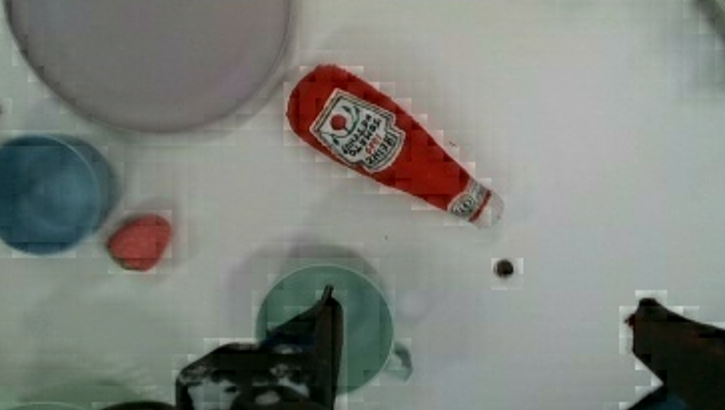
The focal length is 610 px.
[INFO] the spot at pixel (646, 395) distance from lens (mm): 567
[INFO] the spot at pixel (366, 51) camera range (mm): 586
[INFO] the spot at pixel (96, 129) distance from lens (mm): 564
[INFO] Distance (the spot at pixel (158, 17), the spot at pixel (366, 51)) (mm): 188
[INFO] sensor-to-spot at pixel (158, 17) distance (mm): 544
